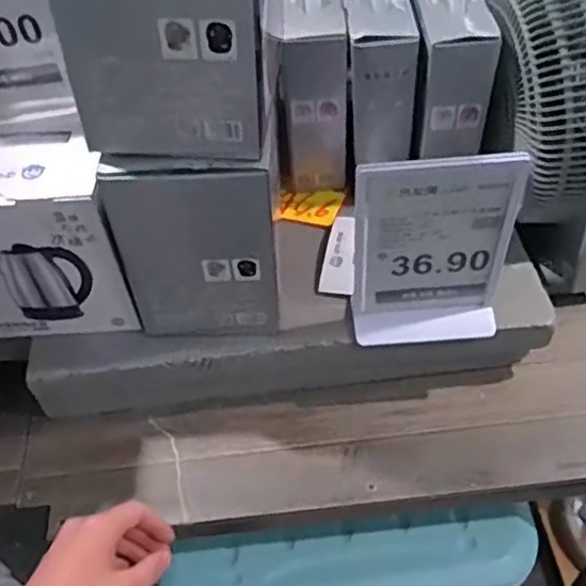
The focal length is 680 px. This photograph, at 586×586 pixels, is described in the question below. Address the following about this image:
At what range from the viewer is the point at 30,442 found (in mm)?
800

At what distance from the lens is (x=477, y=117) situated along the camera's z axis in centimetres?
79.6

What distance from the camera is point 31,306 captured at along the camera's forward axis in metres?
0.731

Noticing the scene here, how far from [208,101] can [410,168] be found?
7.45 inches

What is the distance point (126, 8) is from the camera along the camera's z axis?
1.641 ft

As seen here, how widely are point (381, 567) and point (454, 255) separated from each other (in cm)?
55.3

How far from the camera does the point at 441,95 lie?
2.546 ft

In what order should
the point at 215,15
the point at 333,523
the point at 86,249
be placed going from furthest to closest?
the point at 333,523 → the point at 86,249 → the point at 215,15

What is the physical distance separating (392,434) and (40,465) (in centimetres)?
41.2

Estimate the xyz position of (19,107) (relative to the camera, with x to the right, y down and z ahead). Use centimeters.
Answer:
(-29.0, -19.7, 72.2)

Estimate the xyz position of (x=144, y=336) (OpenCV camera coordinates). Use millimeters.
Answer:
(-170, 50, 775)

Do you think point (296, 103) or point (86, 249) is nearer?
point (86, 249)

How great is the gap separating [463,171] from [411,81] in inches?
7.67

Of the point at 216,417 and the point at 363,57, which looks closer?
the point at 363,57

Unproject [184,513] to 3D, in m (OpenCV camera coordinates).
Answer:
(-0.119, 0.242, 0.738)

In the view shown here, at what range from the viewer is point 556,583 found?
1249 millimetres

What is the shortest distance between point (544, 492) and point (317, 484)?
0.256m

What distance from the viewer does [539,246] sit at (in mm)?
907

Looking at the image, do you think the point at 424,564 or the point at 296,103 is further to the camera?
the point at 424,564

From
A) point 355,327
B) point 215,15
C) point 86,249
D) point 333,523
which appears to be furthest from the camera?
point 333,523

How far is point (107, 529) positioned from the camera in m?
0.518

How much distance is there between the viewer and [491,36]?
0.729 metres

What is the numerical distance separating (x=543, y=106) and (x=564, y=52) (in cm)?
5.4
